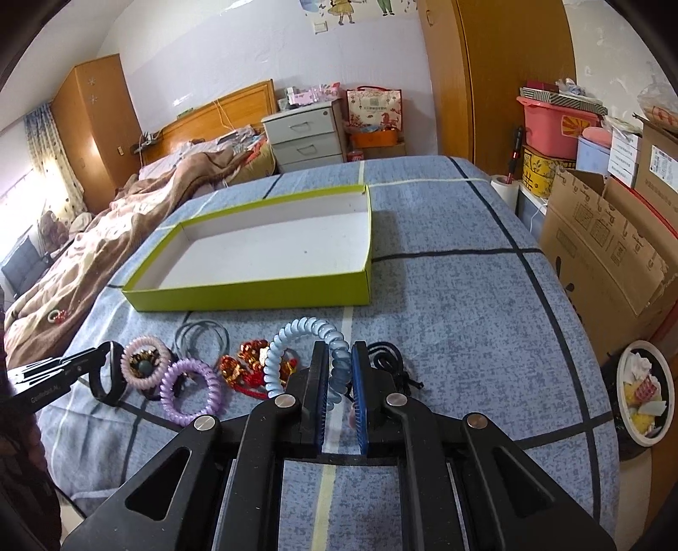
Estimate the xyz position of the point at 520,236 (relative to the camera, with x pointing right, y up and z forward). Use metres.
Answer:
(0.183, 0.048, 0.211)

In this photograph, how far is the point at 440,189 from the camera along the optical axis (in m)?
0.30

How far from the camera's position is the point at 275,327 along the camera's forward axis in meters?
0.19

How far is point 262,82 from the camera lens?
4.311ft

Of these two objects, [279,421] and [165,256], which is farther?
[165,256]

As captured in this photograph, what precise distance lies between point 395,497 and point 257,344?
0.415ft

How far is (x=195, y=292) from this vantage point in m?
0.20

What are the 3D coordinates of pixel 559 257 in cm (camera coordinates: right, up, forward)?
(57.9, 7.2, 49.5)

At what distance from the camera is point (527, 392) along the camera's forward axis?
11.3 centimetres

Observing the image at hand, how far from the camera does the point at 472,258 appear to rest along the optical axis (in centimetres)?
20.3

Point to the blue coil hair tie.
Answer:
[303,343]

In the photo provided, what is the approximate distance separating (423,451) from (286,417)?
0.04 m

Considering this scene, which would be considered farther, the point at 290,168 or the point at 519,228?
the point at 290,168

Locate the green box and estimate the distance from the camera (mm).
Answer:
(263, 254), 266 mm

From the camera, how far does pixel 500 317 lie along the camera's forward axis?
15.5 cm

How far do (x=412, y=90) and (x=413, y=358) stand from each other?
1816 mm

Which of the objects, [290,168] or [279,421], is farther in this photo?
[290,168]

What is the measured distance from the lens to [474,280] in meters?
0.18

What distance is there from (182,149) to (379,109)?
1457 mm
